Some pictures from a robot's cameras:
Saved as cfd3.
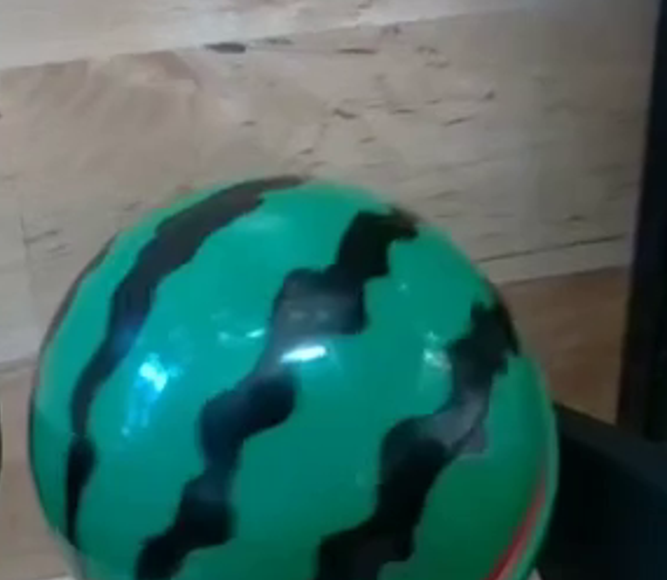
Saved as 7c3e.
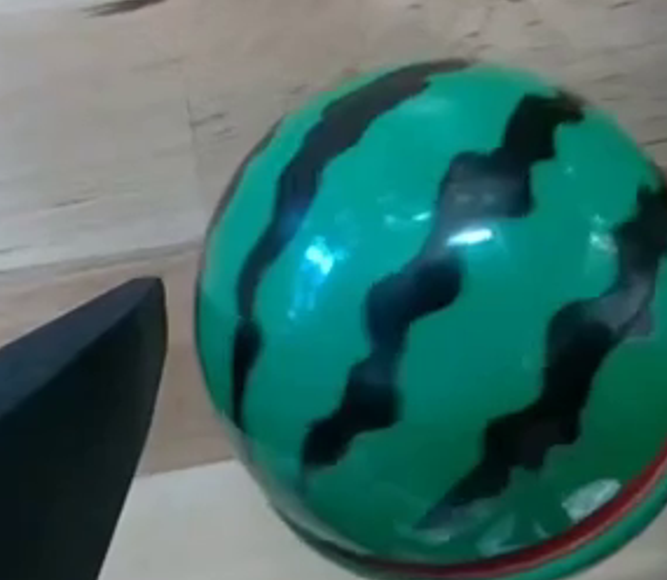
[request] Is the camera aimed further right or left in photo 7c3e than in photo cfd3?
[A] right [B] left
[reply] [B]
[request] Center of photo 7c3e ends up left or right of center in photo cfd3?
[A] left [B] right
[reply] [A]
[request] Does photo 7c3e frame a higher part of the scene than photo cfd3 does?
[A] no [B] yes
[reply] [A]
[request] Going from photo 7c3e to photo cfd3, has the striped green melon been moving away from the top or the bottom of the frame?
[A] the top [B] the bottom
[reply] [A]
